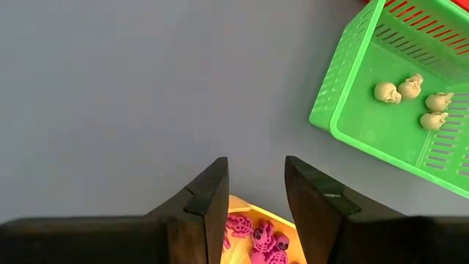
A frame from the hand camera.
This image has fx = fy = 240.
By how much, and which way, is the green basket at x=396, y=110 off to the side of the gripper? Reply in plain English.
I'd say 13.8 cm to the right.
